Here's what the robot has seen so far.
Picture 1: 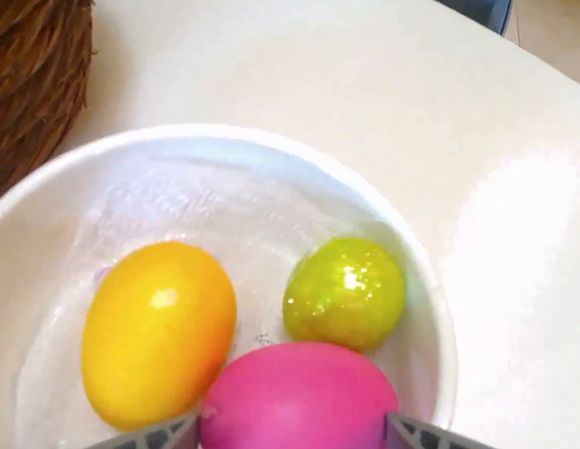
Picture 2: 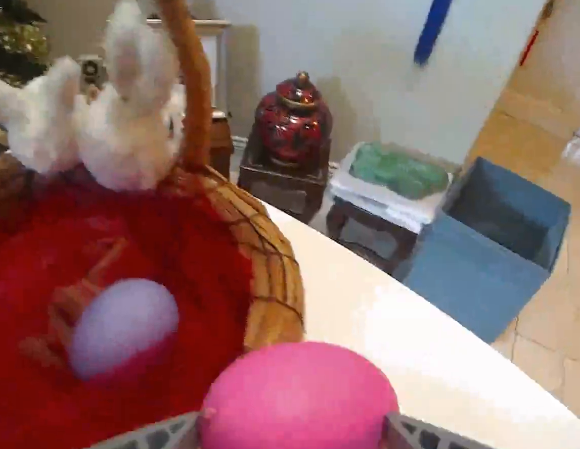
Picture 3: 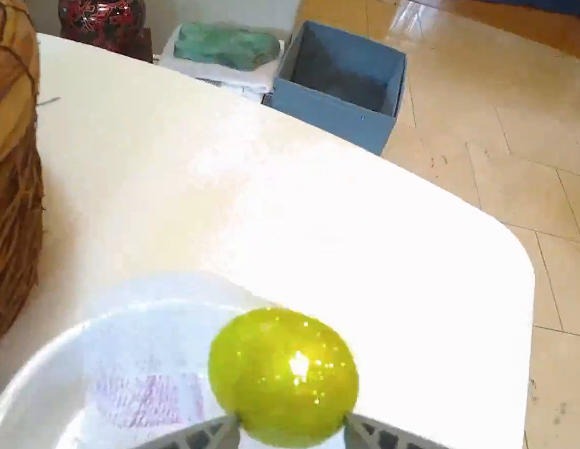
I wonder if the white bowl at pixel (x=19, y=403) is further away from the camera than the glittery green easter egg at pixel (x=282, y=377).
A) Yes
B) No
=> A)
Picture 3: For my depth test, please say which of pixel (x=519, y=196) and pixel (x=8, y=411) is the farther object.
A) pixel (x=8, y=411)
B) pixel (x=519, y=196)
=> B)
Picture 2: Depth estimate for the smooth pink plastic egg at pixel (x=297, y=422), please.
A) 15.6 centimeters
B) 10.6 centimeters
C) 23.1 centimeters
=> B)
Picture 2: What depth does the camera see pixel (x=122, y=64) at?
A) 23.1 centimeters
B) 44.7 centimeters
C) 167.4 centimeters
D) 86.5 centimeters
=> A)
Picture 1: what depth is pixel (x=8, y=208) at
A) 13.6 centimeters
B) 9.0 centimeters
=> A)
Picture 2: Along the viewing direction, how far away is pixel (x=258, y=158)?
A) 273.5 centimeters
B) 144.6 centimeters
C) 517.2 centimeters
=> B)
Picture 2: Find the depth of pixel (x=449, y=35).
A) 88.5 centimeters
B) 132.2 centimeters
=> B)
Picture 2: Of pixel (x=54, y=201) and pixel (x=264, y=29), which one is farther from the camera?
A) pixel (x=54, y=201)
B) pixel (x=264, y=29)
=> B)
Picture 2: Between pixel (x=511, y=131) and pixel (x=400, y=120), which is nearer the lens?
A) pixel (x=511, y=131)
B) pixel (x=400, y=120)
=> B)
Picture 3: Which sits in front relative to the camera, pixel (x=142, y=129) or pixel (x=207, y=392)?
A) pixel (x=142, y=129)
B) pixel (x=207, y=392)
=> B)
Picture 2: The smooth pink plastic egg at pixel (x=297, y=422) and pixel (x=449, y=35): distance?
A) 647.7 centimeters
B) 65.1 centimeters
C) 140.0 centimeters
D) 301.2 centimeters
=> C)
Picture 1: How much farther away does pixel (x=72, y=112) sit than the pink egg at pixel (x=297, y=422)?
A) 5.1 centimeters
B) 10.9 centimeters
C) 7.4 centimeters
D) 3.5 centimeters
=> B)
